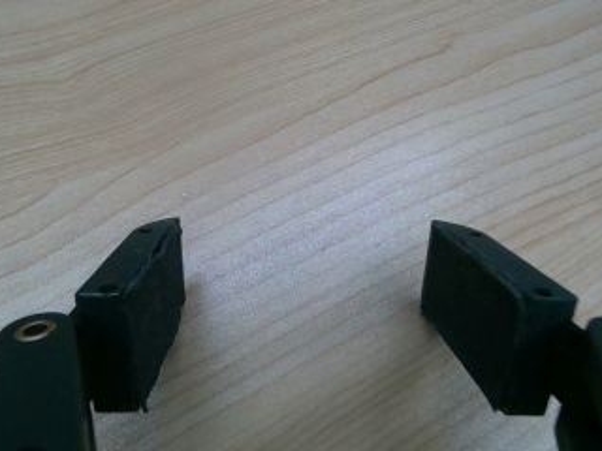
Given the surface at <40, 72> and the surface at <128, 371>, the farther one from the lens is the surface at <40, 72>.
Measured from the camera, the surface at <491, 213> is 127 millimetres away.
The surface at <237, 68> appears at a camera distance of 150 millimetres.
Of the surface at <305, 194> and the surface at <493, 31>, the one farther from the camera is the surface at <493, 31>.
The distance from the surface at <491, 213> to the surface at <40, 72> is 162 millimetres.
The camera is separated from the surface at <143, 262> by 70 millimetres.
